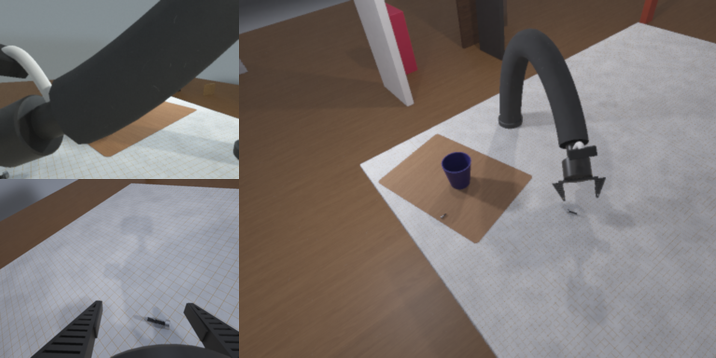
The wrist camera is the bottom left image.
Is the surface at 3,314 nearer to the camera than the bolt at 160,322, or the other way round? The bolt at 160,322.
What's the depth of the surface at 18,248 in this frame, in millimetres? 1736 millimetres.
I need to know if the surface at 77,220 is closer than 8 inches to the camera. No.
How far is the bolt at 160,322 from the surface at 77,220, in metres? 0.40 metres.
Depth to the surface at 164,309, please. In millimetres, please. 159 millimetres.
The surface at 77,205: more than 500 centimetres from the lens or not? No.
